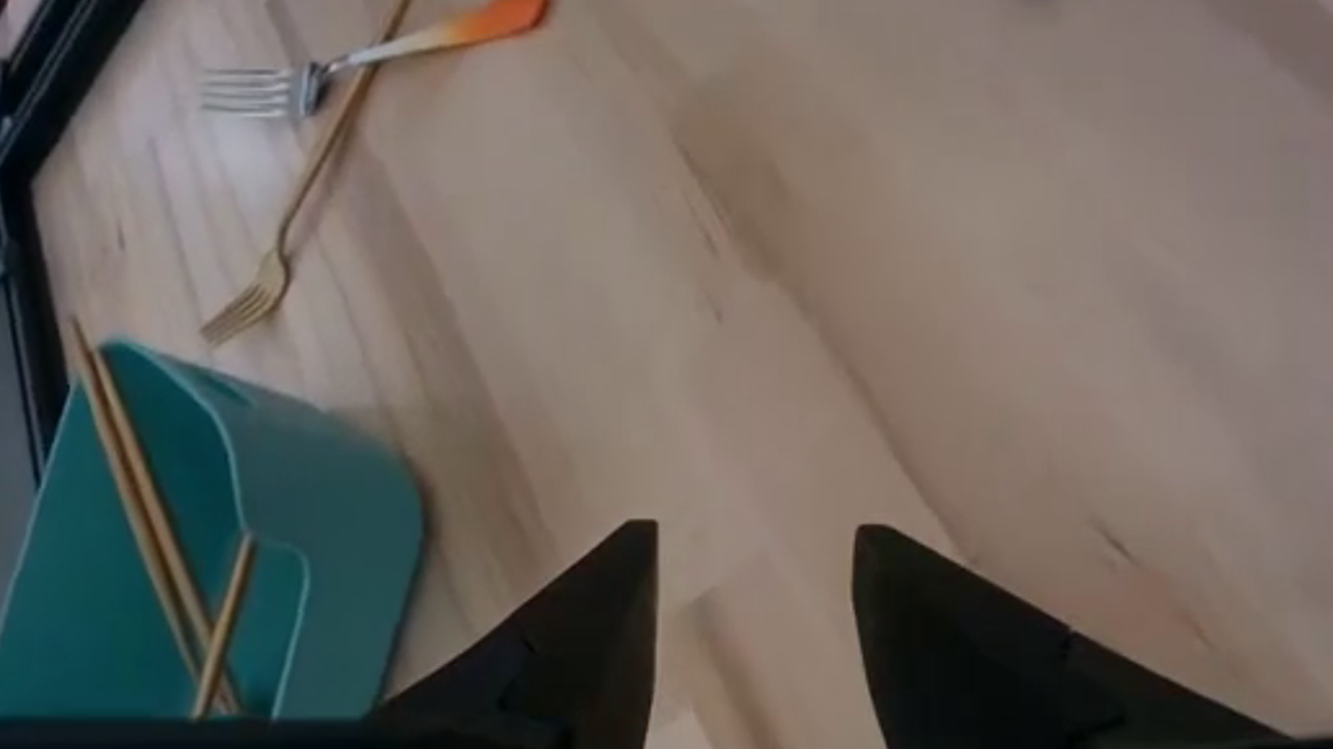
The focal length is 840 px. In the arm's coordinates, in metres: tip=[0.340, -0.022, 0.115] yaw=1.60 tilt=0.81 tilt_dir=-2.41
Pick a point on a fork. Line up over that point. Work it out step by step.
Fork: pixel (262, 94)
Spot straight below the gripper: (1013, 594)
Error right in the image ≈ -0.337 m
Error up in the image ≈ 0.255 m
Image right, in the arm's axes = (cos(yaw), sin(yaw)) = (cos(1.60), sin(1.60)) = (-0.029, 1.000)
Image up, in the arm's axes = (-sin(yaw), cos(yaw)) = (-1.000, -0.029)
Move = error right × image right + error up × image up = -0.337 × (-0.029, 1.000) + 0.255 × (-1.000, -0.029) = (-0.245, -0.344) m
Target = tip + move = (0.340, -0.022) + (-0.245, -0.344) = (0.095, -0.366) m
Length of the move = √((-0.245)² + (-0.344)²) = 0.422 m
Lined up already (within 0.02 m)? 0.422 ≥ 0.02, so no
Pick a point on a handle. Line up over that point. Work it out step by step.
Handle: pixel (515, 11)
Spot straight below the gripper: (1013, 594)
Error right in the image ≈ -0.161 m
Error up in the image ≈ 0.227 m
Image right, in the arm's axes = (cos(yaw), sin(yaw)) = (cos(1.60), sin(1.60)) = (-0.029, 1.000)
Image up, in the arm's axes = (-sin(yaw), cos(yaw)) = (-1.000, -0.029)
Move = error right × image right + error up × image up = -0.161 × (-0.029, 1.000) + 0.227 × (-1.000, -0.029) = (-0.222, -0.168) m
Target = tip + move = (0.340, -0.022) + (-0.222, -0.168) = (0.118, -0.190) m
Length of the move = √((-0.222)² + (-0.168)²) = 0.278 m
Lined up already (within 0.02 m)? 0.278 ≥ 0.02, so no
